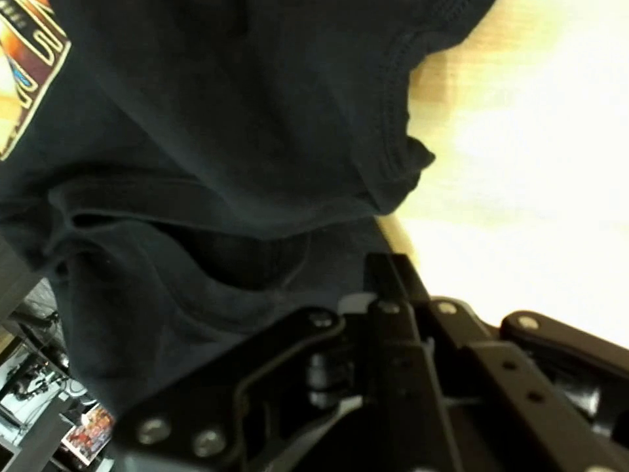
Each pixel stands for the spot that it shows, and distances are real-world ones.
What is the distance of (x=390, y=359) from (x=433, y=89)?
6.56 inches

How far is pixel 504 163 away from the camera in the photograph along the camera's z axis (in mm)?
244

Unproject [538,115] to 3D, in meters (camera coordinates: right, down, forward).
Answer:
(0.102, -0.055, 0.220)

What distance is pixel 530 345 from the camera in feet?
0.375

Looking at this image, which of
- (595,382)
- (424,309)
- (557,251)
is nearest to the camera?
(595,382)

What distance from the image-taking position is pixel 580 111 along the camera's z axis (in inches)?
8.37

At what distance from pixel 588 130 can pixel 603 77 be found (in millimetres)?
26

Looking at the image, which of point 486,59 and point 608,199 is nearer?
point 486,59

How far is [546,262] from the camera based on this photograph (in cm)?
28.2

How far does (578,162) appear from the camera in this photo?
230 millimetres

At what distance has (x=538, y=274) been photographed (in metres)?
0.291

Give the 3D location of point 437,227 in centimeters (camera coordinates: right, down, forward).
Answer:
(7.4, -0.5, 29.2)

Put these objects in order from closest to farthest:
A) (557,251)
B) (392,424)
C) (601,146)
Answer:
(392,424) < (601,146) < (557,251)

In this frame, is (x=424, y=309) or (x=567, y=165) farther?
(x=567, y=165)

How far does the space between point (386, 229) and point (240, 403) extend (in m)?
0.229

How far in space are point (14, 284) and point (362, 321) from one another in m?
0.714

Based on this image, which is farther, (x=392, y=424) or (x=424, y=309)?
(x=424, y=309)

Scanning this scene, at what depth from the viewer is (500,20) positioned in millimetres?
196

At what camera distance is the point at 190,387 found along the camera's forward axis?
3.69 inches

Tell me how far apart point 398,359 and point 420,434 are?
2.3 centimetres

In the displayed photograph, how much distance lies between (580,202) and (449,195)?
0.211ft

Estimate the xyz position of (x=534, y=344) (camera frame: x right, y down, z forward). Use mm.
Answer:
(52, 26, 114)

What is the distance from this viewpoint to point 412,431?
76 mm
